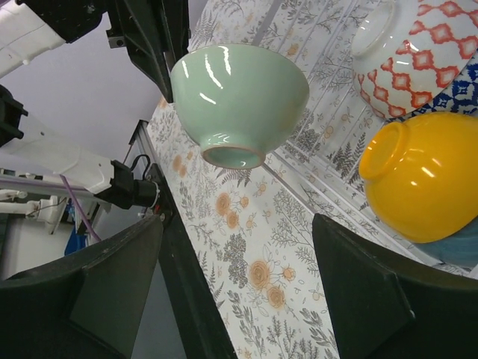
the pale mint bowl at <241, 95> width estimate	0.10 m
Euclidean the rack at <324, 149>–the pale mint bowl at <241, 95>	0.21 m
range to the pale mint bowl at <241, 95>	0.20 m
